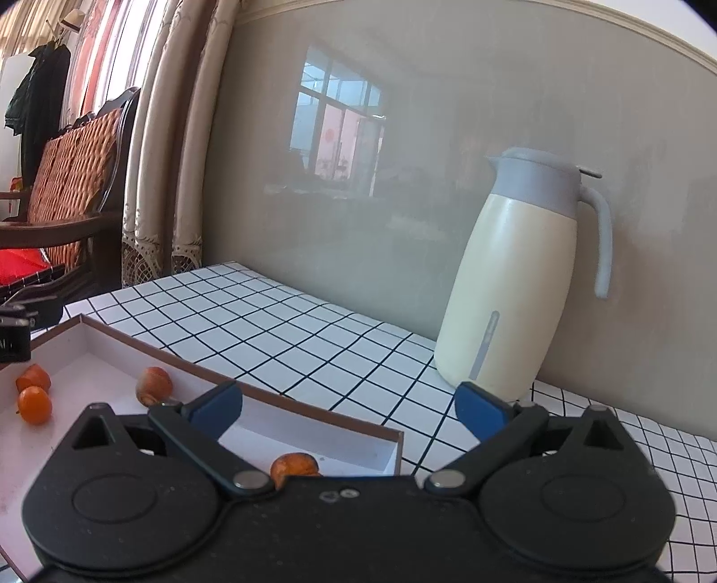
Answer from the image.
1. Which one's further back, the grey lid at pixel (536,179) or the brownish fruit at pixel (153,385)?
the grey lid
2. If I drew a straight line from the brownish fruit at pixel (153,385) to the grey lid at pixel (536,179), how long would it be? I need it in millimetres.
It's about 396 mm.
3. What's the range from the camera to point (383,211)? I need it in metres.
Maybe 0.479 m.
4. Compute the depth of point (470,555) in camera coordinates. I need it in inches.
I'd say 1.5 in.
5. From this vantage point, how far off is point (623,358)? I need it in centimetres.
I'd estimate 34.4 cm.
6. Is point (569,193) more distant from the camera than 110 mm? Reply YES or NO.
YES.
